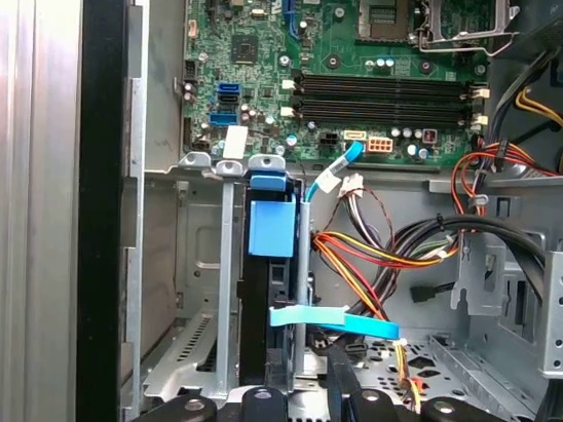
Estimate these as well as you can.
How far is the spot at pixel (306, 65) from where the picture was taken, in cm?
33.0 centimeters

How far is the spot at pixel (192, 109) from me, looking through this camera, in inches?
13.1 inches

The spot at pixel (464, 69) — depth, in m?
0.328 meters

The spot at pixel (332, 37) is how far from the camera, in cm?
33.0 centimeters

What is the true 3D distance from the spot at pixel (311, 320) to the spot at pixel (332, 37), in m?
0.240 meters

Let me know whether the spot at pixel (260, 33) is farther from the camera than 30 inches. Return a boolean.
False

